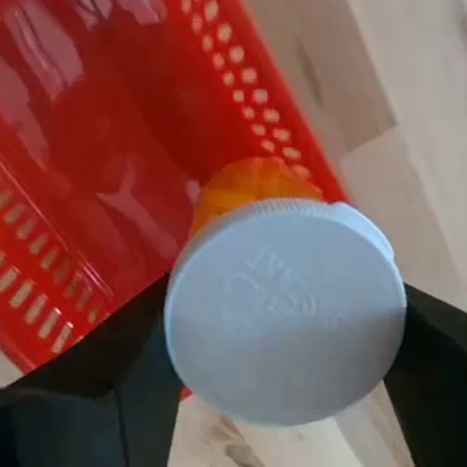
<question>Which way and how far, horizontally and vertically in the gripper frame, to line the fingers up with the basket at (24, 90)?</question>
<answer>8.9 cm left, 3.8 cm up.</answer>
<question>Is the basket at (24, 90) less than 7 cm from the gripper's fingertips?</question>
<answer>No.</answer>
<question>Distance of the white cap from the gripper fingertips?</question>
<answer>2.8 cm.</answer>
